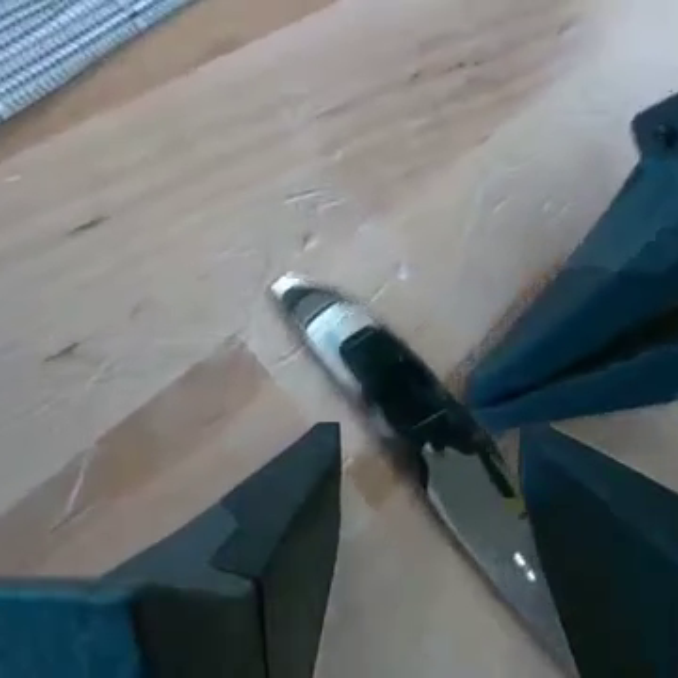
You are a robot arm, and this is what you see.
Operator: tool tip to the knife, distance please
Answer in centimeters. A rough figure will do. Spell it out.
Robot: one centimetre
